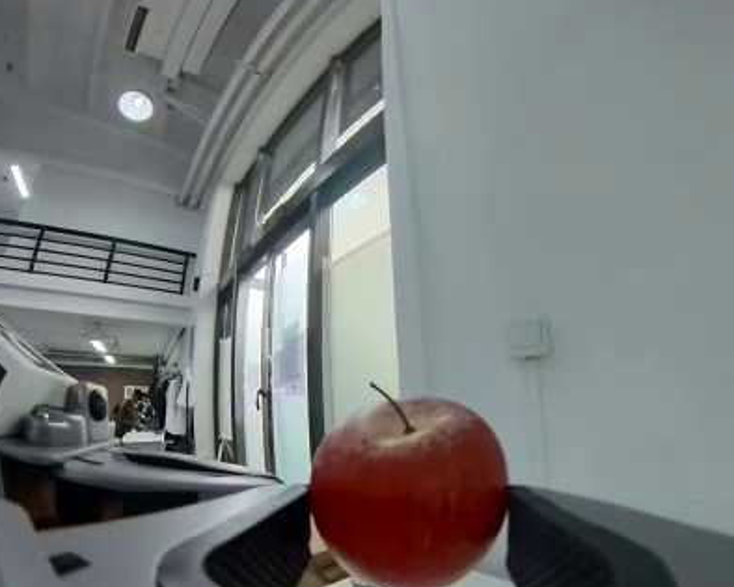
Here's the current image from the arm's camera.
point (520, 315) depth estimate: 55 centimeters
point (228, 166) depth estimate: 423 centimeters
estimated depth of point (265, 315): 235 centimeters
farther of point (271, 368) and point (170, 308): point (170, 308)
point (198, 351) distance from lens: 350 centimeters
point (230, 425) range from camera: 295 centimeters
